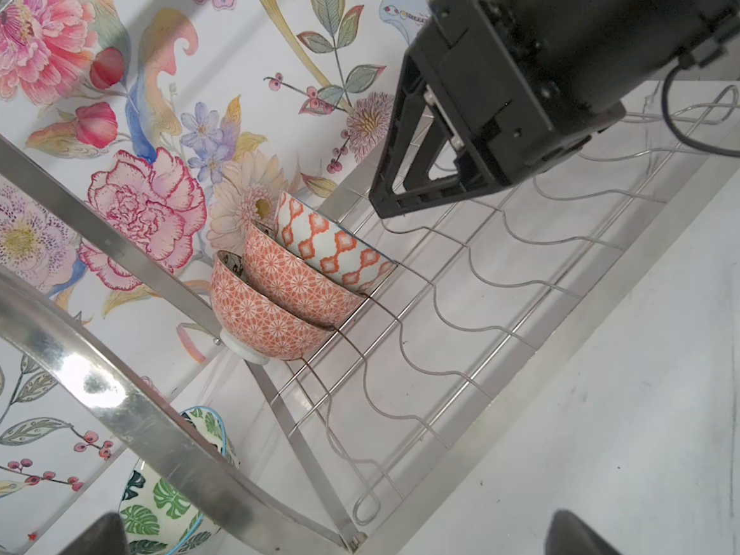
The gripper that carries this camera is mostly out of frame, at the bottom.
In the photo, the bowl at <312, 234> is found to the left of the gripper.
